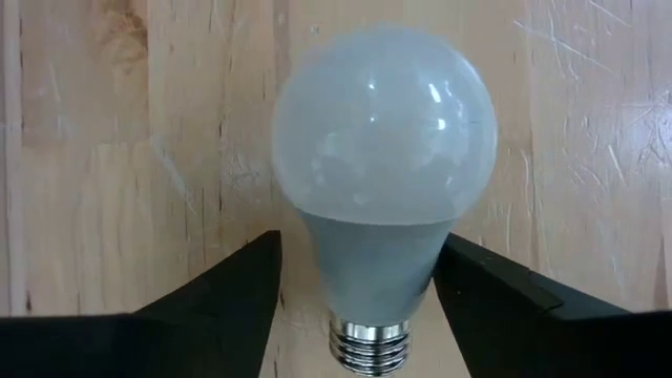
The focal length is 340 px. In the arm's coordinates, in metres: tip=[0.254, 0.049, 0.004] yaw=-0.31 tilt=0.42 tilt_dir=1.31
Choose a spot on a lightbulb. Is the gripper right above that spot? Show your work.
Lightbulb: at (380, 172)
Spot straight below the gripper: (366, 244)
Error right in the image ≈ 0.002 m
Error up in the image ≈ 0.022 m
Image right, in the arm's axes = (cos(yaw), sin(yaw)) = (cos(-0.31), sin(-0.31)) = (0.952, -0.305)
Image up, in the arm's axes = (-sin(yaw), cos(yaw)) = (0.305, 0.952)
Move = error right · image right + error up · image up = 0.002 · (0.952, -0.305) + 0.022 · (0.305, 0.952) = (0.009, 0.020) m
Goal = tip + move = (0.254, 0.049) + (0.009, 0.020) = (0.263, 0.069) m
Length of the move = √(0.009² + 0.020²) = 0.022 m
Lined up (within 0.02 m)? 0.022 ≥ 0.02, so no
